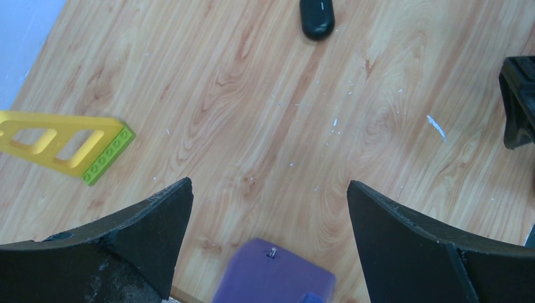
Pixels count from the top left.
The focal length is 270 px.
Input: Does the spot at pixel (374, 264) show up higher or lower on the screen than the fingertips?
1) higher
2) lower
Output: 2
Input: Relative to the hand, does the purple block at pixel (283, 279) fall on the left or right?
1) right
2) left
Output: 1
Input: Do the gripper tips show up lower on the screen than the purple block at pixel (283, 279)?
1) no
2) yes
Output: 1
